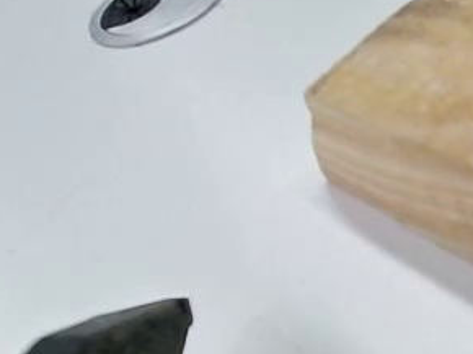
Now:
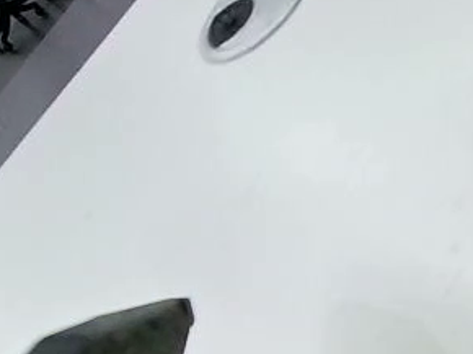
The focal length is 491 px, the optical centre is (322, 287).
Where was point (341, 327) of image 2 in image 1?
out of view
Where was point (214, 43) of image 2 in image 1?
[107, 23]
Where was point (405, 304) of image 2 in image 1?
out of view
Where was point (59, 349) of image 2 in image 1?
on the gripper
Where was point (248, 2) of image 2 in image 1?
out of view
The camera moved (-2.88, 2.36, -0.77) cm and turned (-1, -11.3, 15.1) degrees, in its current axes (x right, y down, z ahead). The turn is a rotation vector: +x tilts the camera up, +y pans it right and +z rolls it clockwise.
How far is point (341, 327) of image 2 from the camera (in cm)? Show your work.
In image 1: out of view, so can't triangulate
Depth ≈ 13.9 cm
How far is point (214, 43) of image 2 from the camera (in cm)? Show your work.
In image 1: (107, 23)
Lens distortion: small
Corrected for the turn = (107, 23) rotated by (1, 11.3, -15.1) degrees = (156, 81)
Shift in x = 156 − 214 = -58 px
Pixels from centre = 156 − 322 = -166 px
Depth = (focal length × move right − pixels from centre × move ahead) ÷ shift = (491 × (-2.88) − (-166) × (-0.77)) ÷ (-58) = (-1414.08 − 127.82) ÷ (-58) = -1541.9 ÷ (-58) = 26.6 cm
